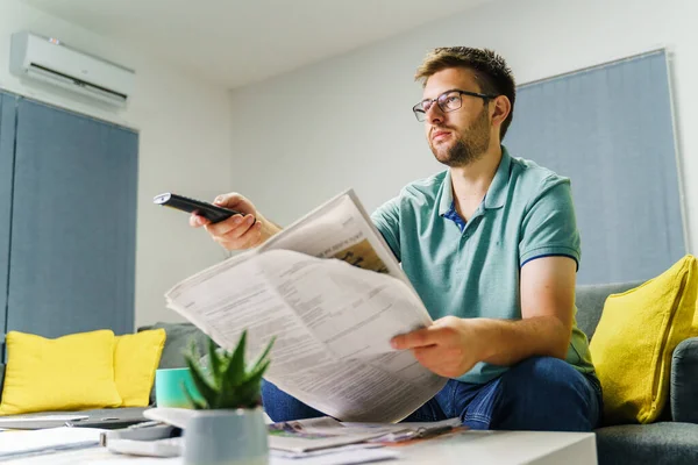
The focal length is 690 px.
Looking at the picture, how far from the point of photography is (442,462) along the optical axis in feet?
2.27

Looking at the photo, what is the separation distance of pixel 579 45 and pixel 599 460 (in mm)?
2623

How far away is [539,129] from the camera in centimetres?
353

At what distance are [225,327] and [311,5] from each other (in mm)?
3240

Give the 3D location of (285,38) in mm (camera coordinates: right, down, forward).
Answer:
(-389, -1189, 4246)

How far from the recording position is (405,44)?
4141 millimetres

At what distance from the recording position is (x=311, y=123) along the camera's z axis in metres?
4.55

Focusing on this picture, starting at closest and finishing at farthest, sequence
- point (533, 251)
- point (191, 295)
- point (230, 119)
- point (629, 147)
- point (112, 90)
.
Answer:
point (191, 295), point (533, 251), point (629, 147), point (112, 90), point (230, 119)

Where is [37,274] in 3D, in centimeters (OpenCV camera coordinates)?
(-165, 23, 368)

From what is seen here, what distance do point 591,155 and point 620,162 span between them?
0.14 m

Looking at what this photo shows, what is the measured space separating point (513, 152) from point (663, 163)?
2.40 feet

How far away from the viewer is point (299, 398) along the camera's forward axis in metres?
1.06

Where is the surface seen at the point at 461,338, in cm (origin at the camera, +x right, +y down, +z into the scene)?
(14, 13, 87)

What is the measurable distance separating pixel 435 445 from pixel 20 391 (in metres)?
2.68

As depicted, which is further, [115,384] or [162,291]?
[162,291]

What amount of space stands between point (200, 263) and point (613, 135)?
2.75m

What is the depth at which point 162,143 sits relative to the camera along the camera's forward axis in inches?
177

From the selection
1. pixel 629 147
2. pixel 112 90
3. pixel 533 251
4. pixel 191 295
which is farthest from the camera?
pixel 112 90

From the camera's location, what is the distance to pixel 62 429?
1.11 meters

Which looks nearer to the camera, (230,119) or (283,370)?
(283,370)

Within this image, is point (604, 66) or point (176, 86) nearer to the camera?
point (604, 66)

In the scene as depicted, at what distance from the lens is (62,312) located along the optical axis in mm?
3783

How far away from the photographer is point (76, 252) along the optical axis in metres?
3.89
